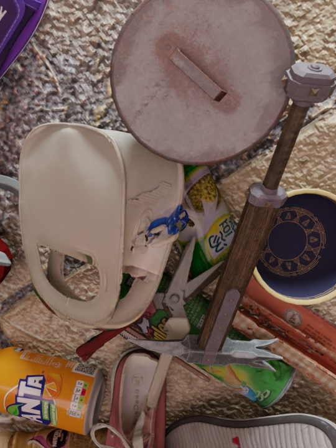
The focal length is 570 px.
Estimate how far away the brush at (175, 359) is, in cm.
64.0
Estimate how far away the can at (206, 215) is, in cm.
59.5
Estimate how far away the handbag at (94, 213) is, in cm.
57.3
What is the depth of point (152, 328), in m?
0.59
